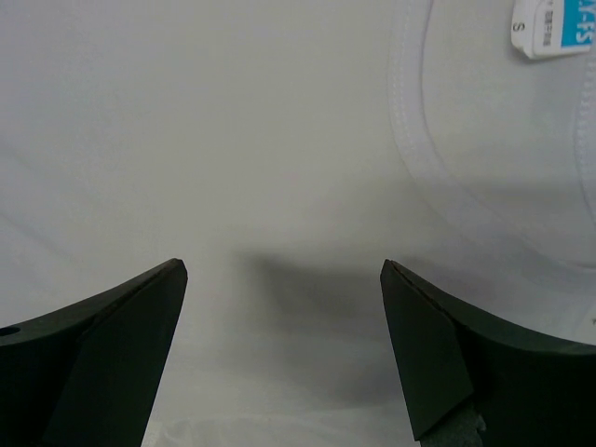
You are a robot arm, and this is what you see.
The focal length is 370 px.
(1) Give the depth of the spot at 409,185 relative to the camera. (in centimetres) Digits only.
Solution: 16.7
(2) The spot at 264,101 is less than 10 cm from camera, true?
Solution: nope
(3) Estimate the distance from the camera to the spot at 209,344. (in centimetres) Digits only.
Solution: 22.0
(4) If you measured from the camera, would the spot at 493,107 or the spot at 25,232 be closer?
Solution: spot at 493,107
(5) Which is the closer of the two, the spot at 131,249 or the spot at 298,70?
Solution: spot at 298,70
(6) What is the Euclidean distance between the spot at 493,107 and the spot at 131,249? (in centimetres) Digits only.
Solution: 20.6
